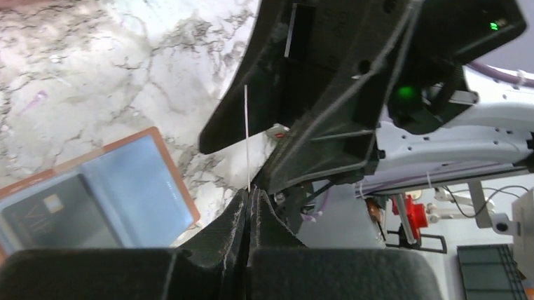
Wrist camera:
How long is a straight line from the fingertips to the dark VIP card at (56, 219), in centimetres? approx. 14.5 centimetres
